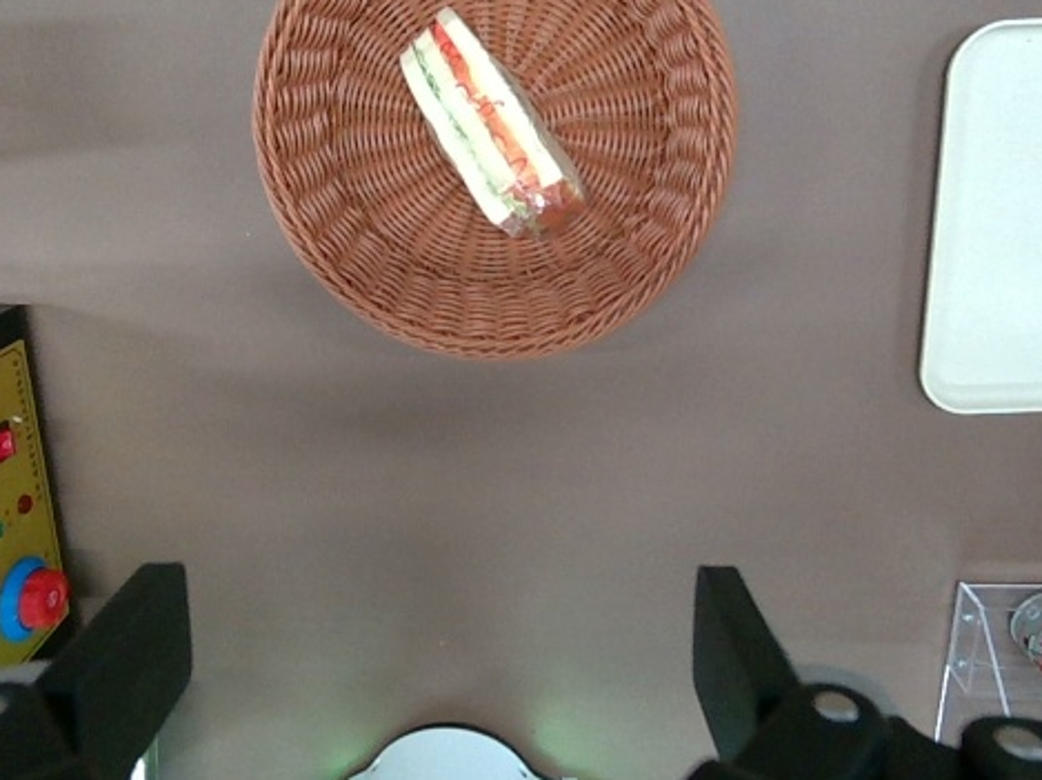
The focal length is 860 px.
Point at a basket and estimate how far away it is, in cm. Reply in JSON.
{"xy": [352, 212], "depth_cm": 57.9}
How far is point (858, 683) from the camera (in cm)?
68.4
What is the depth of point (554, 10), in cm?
53.7
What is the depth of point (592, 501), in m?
0.649
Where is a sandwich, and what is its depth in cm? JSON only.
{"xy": [489, 125], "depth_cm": 47.8}
